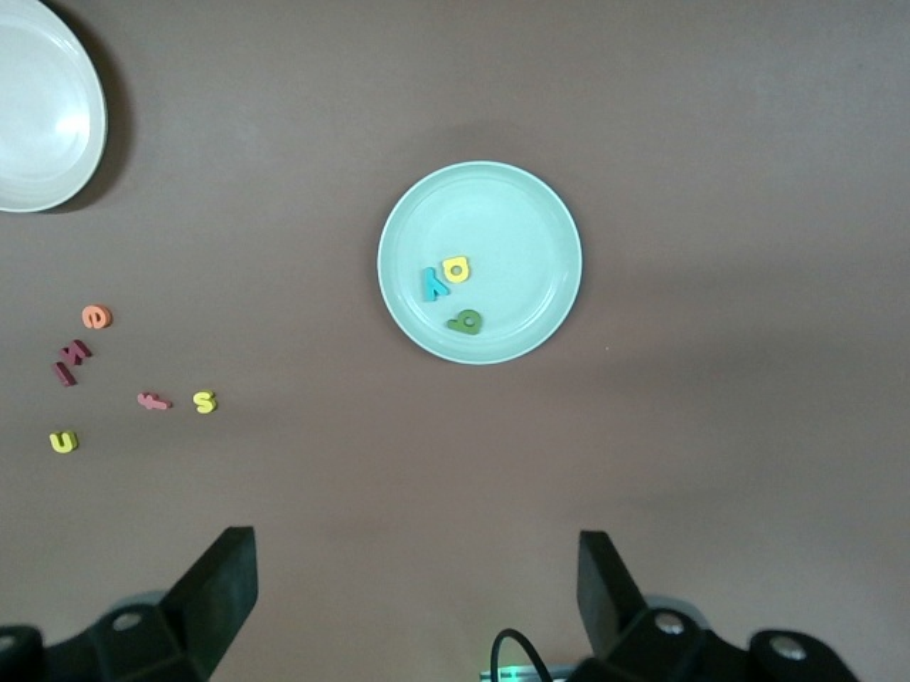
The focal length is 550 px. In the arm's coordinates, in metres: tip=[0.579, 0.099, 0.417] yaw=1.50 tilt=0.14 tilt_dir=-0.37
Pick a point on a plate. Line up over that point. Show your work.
Plate: pixel (485, 309)
Where the gripper would land: (460, 300)
Offset right in the image ~ 0.026 m
Offset up in the image ~ -0.009 m
Image right, in the arm's axes = (cos(yaw), sin(yaw)) = (cos(1.50), sin(1.50)) = (0.071, 0.997)
Image up, in the arm's axes = (-sin(yaw), cos(yaw)) = (-0.997, 0.071)
Move = offset right * image right + offset up * image up = 0.026 * (0.071, 0.997) + (-0.009) * (-0.997, 0.071) = (0.011, 0.025) m
Target = tip + move = (0.579, 0.099) + (0.011, 0.025) = (0.590, 0.124) m
Distance to move = sqrt(0.011**2 + 0.025**2) = 0.027 m
Lined up already (within 0.02 m)? 0.027 >= 0.02, so no
